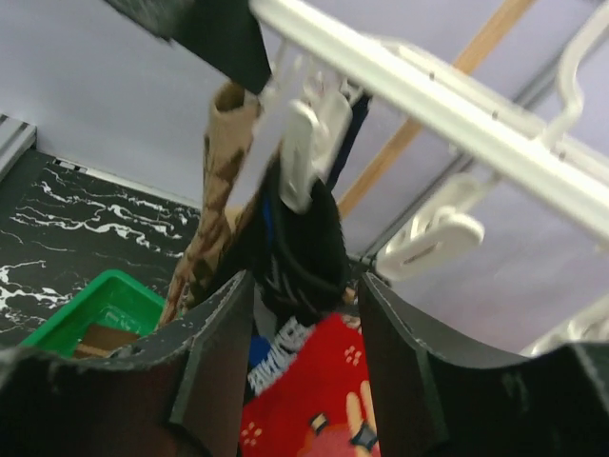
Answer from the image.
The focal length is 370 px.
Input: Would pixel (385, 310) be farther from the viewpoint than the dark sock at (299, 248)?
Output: nope
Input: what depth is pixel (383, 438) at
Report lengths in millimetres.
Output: 100mm
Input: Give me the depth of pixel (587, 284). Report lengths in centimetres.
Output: 48.4cm
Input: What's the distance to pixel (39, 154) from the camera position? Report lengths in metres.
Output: 0.610m
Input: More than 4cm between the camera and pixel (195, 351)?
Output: yep
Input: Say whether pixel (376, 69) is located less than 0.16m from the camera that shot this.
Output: yep
